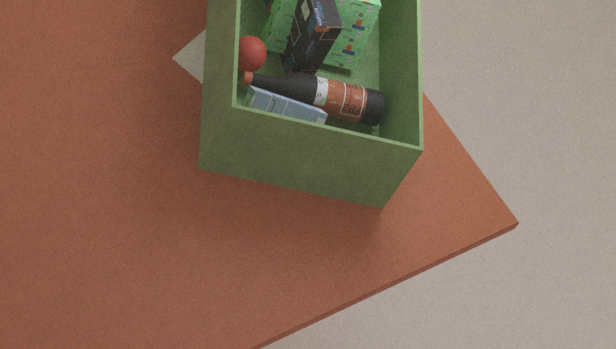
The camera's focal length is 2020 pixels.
Operator: How far does the box at (282, 105) lie from the point of view of this shot?
Robot: Somewhere near 4.07 metres.
Operator: Estimate the camera's range to the bottle at (324, 95).
Robot: Close to 4.18 metres.
Operator: For the spot at (339, 126) and the spot at (571, 166), which is farther from the camera?
Robot: The spot at (571, 166).
Operator: Give me the depth of the spot at (151, 217).
Robot: Depth: 3.96 metres.
Operator: How far into the scene is the spot at (542, 187), counting from the camera?
Robot: It's roughly 5.64 metres from the lens.
Operator: Depth check: is the spot at (423, 83) in front of the spot at (271, 158) from the camera's point of view? (Y/N)
Robot: N
Operator: Please verify whether the lens is less than 7 metres from the spot at (335, 58). (Y/N)
Robot: Y
Operator: What is the true 3D distance from the box at (282, 105) to the bottle at (324, 95)?
Robot: About 0.14 metres apart.
